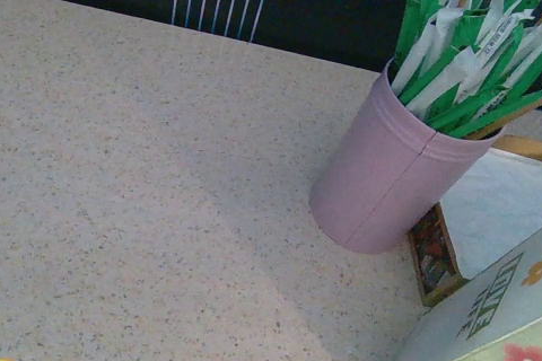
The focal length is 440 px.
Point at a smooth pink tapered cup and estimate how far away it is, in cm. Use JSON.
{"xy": [392, 168], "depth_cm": 34.6}
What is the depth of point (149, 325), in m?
0.342
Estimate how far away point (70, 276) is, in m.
0.350
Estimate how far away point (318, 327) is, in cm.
37.5
